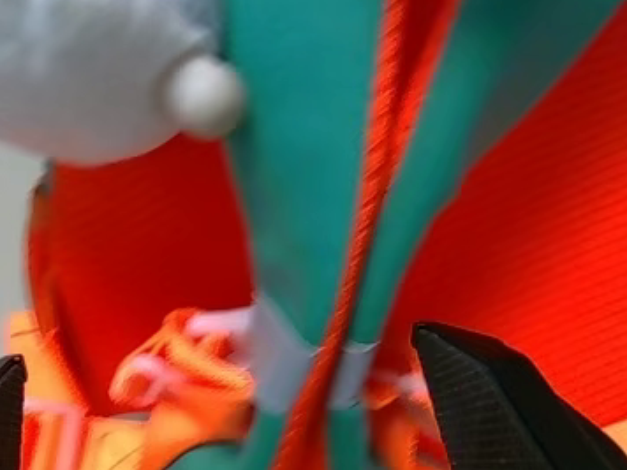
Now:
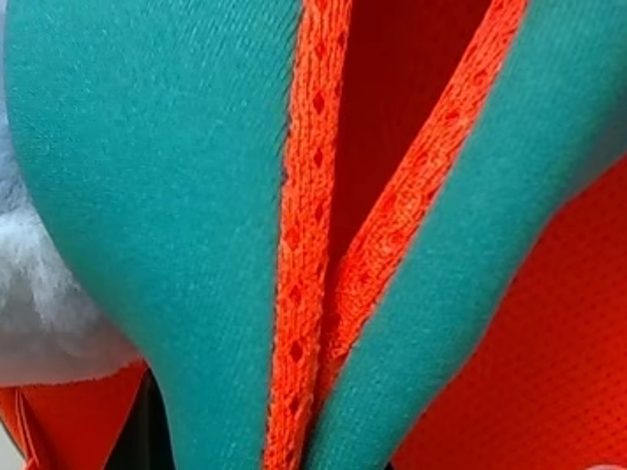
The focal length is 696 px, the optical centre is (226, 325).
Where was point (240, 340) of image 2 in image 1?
moved
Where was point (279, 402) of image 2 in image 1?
moved
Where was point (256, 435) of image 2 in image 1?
moved
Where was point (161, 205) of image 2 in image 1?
moved
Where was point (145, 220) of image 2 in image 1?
moved
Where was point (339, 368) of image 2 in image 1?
moved
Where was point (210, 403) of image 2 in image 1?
moved
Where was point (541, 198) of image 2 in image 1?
moved
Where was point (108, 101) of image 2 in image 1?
out of view
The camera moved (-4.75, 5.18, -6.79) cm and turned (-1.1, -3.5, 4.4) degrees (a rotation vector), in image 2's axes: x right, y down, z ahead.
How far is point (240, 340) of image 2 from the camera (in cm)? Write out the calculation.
Match in image 1: it moved, so can't triangulate
Depth ≈ 6.9 cm
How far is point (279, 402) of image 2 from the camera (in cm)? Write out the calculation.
Match in image 1: it moved, so can't triangulate
Depth ≈ 7.1 cm
